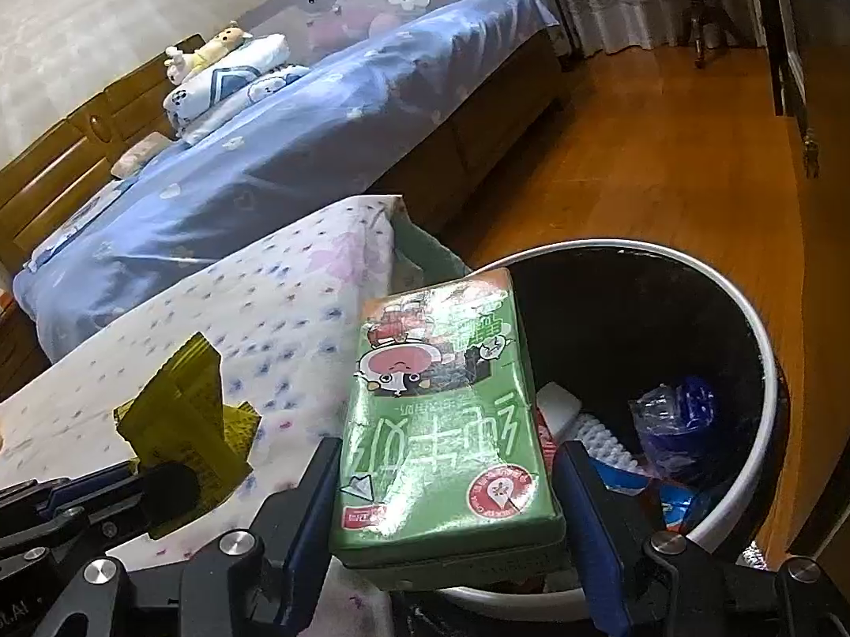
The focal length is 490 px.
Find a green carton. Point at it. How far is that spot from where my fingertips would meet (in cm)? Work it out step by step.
Where the fingertips would meet: pixel (452, 459), depth ≈ 12.9 cm
Green carton: pixel (444, 500), depth ≈ 9.5 cm
Forward = object depth - fingertip depth = 9.5 - 12.9 = -3.4 cm
Right of the fingertips ≈ -0.2 cm
Down from the fingertips ≈ -0.1 cm
Straight-line distance = √(forward² + right² + down²) = √((-3.4)² + (-0.2)² + (-0.1)²) = 3.4 cm
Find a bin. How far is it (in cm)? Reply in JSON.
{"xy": [619, 318], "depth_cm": 27.2}
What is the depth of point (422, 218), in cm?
114.3
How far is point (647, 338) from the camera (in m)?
0.267
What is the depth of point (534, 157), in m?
1.463
